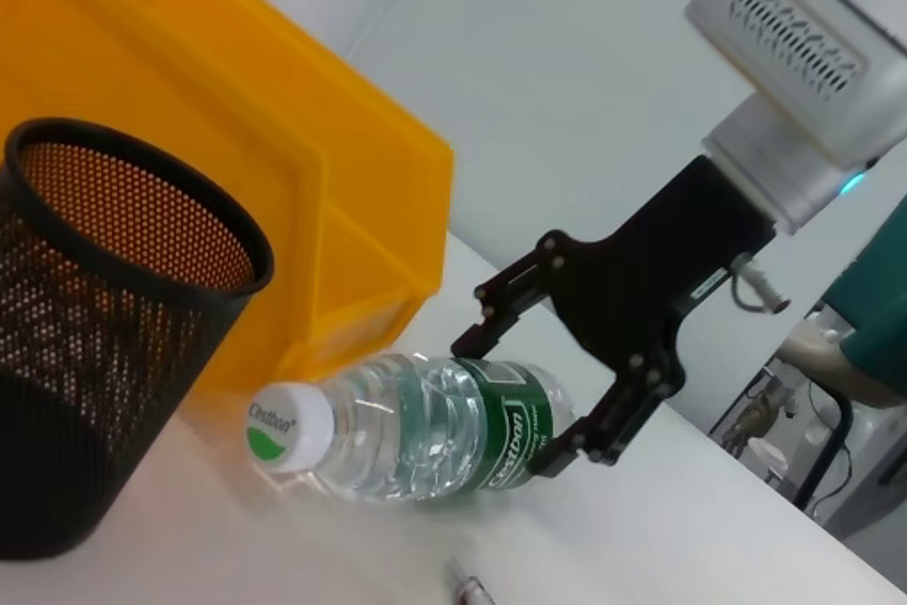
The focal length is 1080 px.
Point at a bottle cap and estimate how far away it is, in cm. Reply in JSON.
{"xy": [290, 426], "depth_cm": 38.6}
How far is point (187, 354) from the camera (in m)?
0.305
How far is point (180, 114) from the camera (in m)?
0.411
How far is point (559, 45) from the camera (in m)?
0.821
